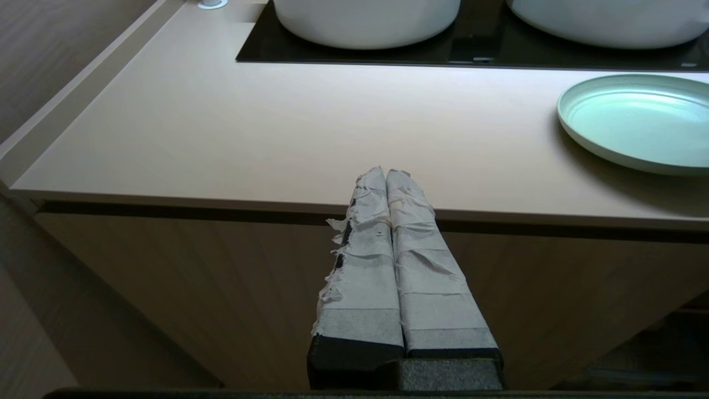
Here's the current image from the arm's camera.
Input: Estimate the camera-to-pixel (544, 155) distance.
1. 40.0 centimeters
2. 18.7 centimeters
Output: 1
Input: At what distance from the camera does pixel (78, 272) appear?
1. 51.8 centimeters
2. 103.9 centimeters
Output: 1
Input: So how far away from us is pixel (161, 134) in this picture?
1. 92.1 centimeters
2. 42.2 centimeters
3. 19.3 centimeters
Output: 2
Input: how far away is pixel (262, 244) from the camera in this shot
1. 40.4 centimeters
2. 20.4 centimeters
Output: 1
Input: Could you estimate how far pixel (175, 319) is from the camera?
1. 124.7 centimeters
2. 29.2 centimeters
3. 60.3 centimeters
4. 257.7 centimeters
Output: 3
